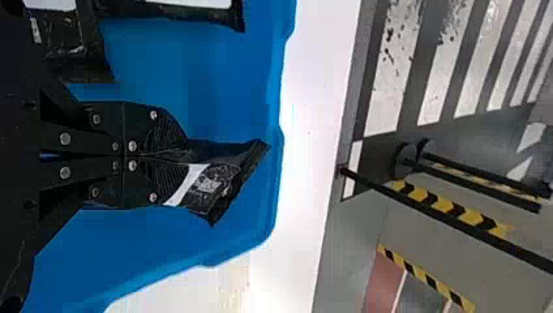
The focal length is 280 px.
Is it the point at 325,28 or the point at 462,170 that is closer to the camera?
the point at 325,28

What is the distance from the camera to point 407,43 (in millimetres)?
1816

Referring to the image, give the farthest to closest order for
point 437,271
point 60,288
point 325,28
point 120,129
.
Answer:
point 437,271 → point 325,28 → point 60,288 → point 120,129

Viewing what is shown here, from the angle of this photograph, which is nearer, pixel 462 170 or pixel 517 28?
pixel 462 170

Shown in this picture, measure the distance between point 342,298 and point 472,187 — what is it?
4.726 ft

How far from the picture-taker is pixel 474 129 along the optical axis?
3.267 meters

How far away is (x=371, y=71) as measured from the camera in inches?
65.81

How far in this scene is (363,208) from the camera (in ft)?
7.133

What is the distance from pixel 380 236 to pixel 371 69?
1.575 m

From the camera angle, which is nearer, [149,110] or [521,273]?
[149,110]

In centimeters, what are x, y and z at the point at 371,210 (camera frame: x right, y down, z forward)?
(75.7, 44.5, 226.6)

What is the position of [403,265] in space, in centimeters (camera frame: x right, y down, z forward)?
(108.6, 94.3, 240.2)

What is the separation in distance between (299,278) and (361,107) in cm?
141.9

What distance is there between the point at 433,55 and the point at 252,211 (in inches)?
90.27

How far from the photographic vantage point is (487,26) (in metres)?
2.513

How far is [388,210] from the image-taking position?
8.066ft

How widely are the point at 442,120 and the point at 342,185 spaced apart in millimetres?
1405

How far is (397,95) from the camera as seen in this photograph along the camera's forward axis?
1.948m

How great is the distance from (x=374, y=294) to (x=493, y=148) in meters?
2.872

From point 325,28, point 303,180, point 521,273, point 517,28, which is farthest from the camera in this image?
point 517,28

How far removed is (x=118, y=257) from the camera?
0.235 meters

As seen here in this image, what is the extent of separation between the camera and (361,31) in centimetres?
150.2

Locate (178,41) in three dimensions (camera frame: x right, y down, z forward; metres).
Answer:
(-0.088, -0.102, 0.249)
